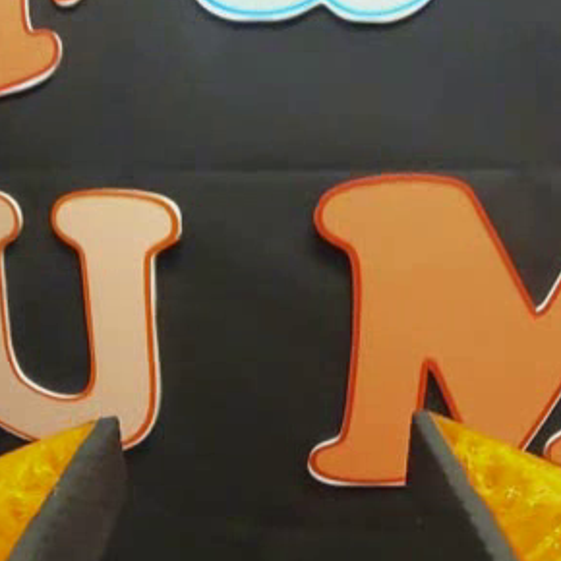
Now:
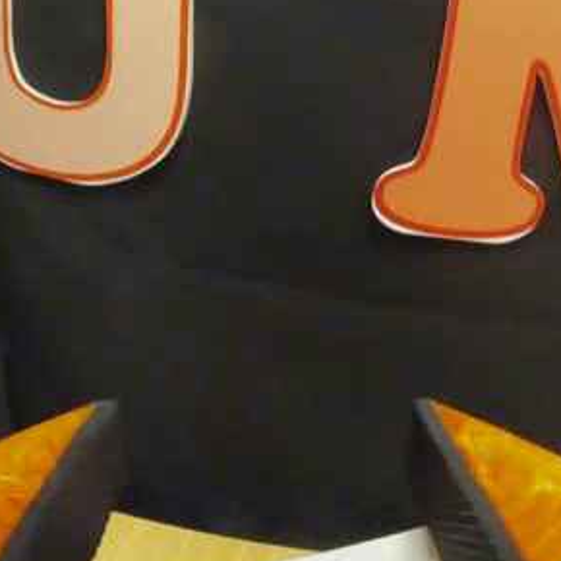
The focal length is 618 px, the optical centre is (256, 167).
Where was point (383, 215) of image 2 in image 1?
[319, 475]
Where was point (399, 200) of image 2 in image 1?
[330, 464]
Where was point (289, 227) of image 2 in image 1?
[247, 485]
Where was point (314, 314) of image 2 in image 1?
[274, 544]
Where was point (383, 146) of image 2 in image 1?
[312, 426]
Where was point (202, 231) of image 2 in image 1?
[179, 488]
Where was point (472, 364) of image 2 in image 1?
out of view
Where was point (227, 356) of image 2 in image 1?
out of view
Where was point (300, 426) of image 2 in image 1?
out of view
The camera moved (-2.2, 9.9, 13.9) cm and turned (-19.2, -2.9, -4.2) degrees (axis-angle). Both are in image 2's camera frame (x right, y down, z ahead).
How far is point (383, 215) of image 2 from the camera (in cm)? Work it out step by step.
Same point in image 1: (319, 475)
Lens distortion: too large to triangulate
Depth by eye ≈ 41.6 cm
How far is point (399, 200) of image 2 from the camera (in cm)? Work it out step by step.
Same point in image 1: (330, 464)
Lens distortion: too large to triangulate
Depth by eye ≈ 41.0 cm
